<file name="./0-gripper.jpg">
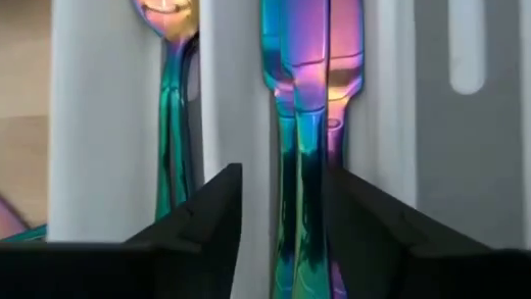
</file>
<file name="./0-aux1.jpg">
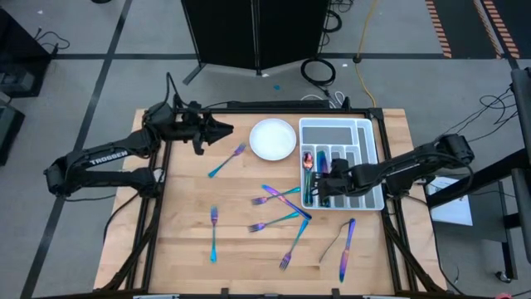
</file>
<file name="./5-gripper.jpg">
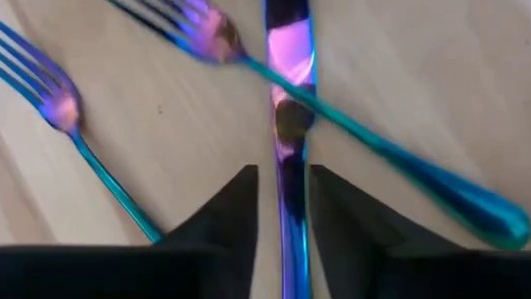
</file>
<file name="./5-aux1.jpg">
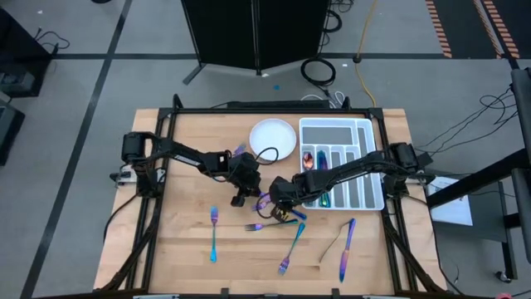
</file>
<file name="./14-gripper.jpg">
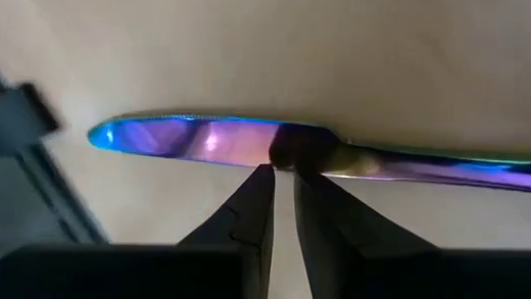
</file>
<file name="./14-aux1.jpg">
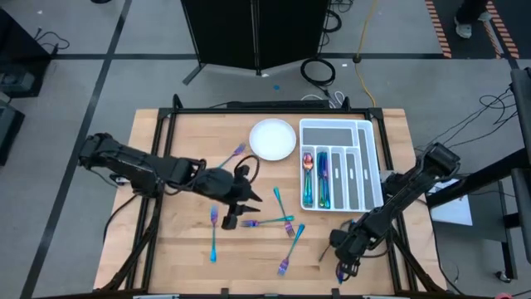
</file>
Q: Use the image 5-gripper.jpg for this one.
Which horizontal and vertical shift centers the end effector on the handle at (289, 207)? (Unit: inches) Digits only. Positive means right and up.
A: +0.2, -1.2
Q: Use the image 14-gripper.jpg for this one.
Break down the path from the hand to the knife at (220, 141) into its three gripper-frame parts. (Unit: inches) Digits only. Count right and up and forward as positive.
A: -0.9, +0.3, +0.4
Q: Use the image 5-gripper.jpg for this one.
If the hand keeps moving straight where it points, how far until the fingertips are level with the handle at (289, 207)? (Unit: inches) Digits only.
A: 0.9
